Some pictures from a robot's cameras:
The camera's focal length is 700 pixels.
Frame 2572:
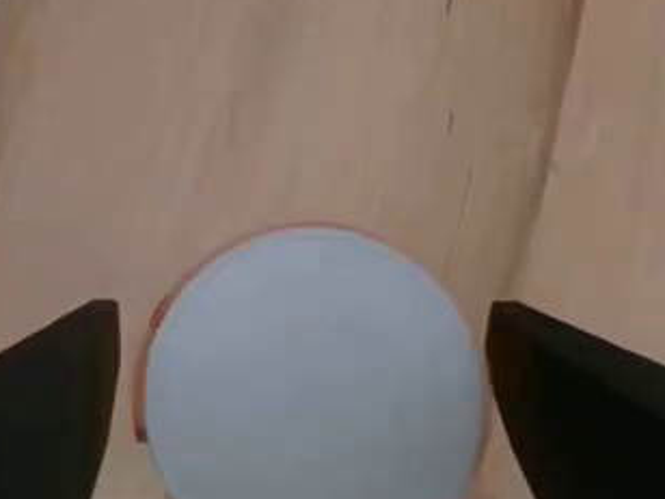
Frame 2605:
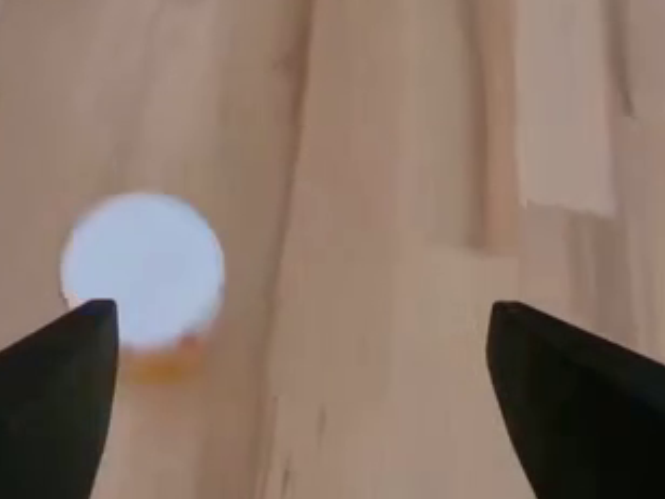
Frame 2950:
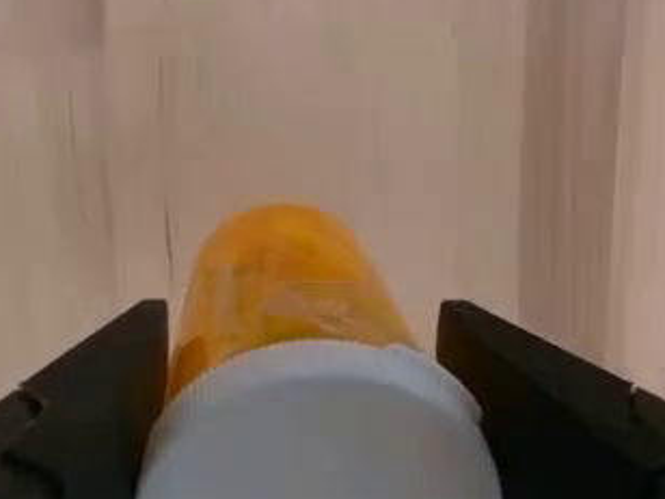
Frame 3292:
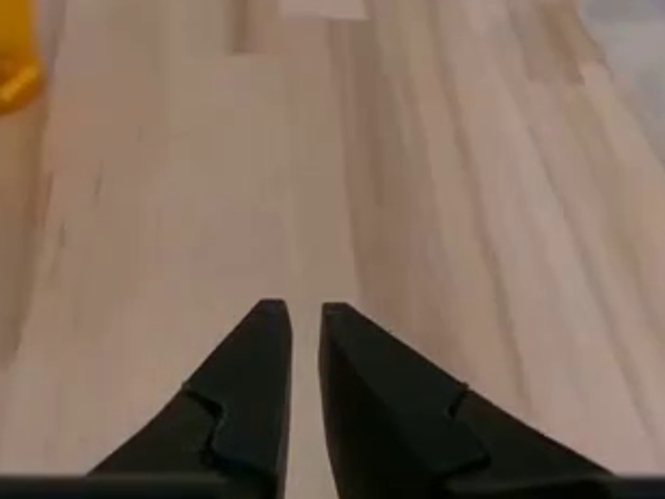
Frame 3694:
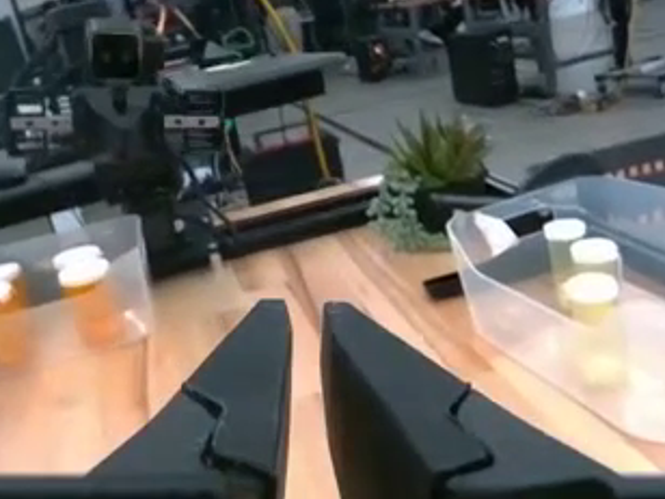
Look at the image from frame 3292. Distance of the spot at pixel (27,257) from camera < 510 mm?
yep
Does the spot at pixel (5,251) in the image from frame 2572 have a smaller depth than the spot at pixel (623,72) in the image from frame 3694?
yep
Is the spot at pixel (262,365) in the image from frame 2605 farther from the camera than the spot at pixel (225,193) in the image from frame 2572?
yep
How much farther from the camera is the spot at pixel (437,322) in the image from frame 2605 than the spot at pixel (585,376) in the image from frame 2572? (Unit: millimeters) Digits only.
187
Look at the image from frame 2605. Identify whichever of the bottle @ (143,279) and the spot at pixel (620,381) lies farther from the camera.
bottle @ (143,279)
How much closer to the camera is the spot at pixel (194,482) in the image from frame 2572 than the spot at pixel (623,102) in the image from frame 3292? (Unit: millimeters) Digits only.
234
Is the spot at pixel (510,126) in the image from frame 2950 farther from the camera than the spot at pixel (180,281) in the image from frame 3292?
nope
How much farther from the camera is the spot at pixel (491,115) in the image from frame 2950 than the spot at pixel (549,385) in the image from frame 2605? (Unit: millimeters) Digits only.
100
